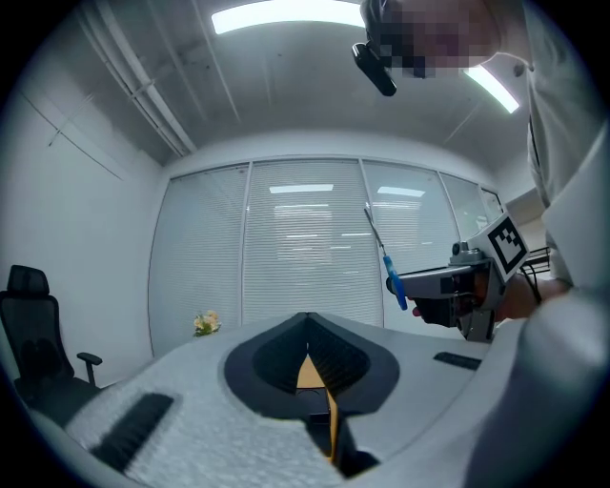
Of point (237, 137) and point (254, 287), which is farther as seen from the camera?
point (237, 137)

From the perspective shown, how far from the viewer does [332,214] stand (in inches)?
45.72

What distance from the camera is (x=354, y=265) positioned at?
1064 mm

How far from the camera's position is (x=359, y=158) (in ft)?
4.226

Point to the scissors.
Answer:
(385,259)

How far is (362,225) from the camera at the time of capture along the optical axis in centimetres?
114.0

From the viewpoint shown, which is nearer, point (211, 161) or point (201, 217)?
point (201, 217)

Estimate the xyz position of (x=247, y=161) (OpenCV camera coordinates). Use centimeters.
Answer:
(-58.3, -81.9, 127.2)

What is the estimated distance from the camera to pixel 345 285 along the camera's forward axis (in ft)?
3.376

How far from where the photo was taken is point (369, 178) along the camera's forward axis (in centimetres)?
125.1

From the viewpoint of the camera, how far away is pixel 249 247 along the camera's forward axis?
1100 millimetres

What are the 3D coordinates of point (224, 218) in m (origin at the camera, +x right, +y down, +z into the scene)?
(-0.711, -0.214, 1.156)

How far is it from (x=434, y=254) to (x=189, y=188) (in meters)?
2.554

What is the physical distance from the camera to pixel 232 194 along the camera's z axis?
1213 millimetres

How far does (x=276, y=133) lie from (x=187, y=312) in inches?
78.55

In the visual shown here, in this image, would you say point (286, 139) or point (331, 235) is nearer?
point (331, 235)

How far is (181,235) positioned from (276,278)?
1.020 meters

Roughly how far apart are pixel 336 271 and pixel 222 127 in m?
2.234
